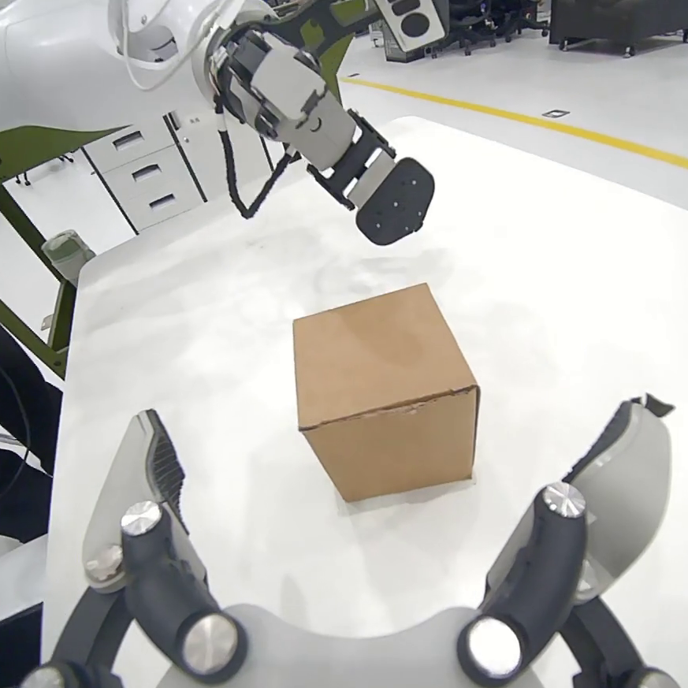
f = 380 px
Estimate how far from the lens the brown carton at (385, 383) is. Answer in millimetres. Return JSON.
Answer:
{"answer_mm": 170}
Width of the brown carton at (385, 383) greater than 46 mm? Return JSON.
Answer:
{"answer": true}
